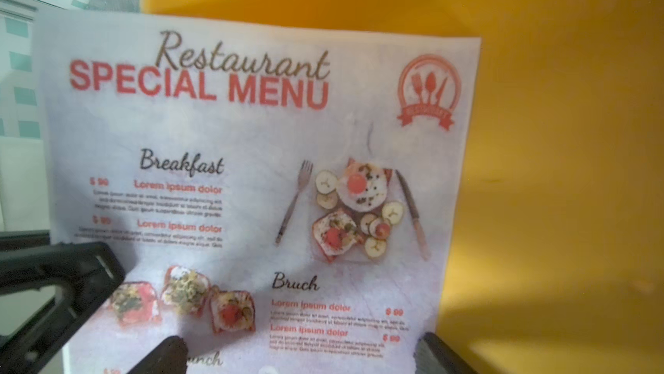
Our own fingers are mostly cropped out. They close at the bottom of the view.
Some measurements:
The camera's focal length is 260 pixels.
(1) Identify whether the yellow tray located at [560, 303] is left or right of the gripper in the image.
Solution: I'd say right.
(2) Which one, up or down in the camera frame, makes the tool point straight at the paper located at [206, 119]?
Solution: Head up to aim at the paper.
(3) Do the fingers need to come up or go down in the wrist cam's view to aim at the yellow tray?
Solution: Up, as the camera sees it.
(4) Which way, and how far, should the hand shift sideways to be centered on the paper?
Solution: Estimate: 32 mm left.
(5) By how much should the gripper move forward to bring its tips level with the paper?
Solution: 29 mm.
